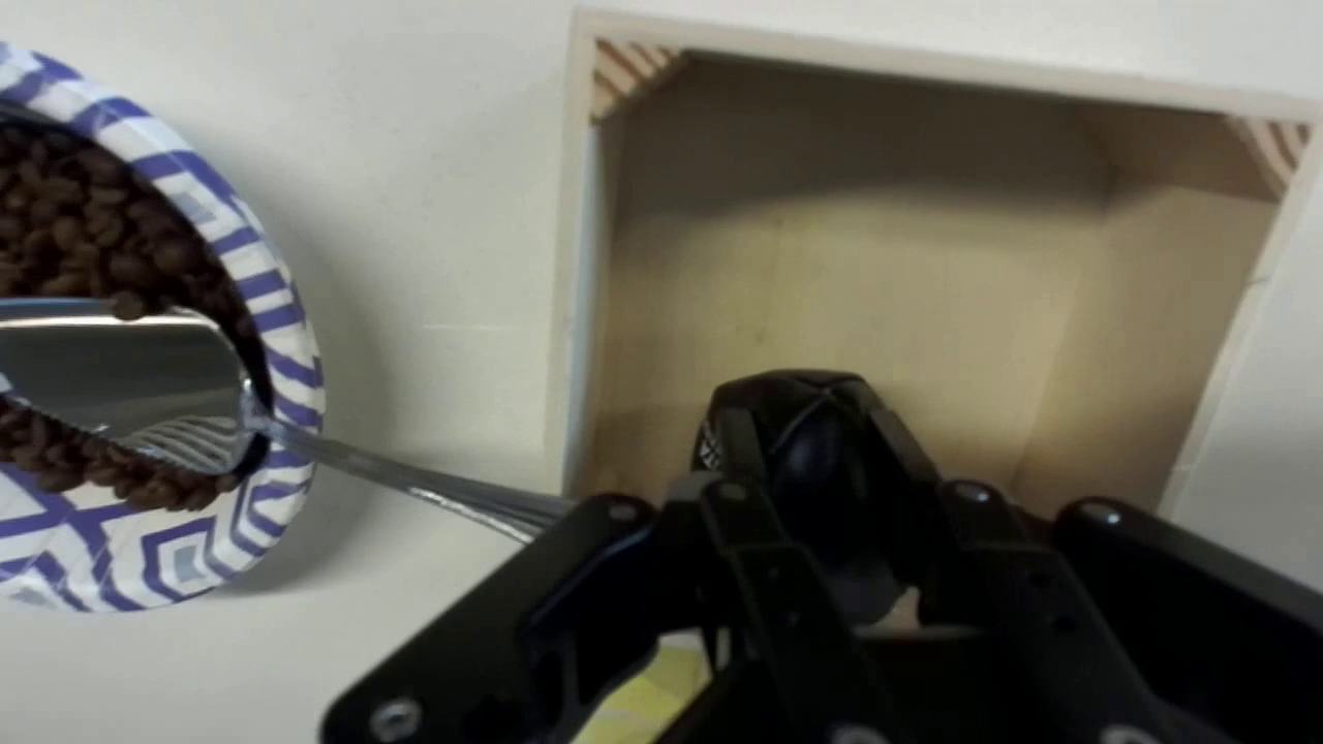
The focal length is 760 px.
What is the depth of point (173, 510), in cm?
22.3
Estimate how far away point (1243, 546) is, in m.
0.231
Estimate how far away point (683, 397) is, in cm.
22.0
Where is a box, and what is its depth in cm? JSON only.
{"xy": [989, 234], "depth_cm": 19.8}
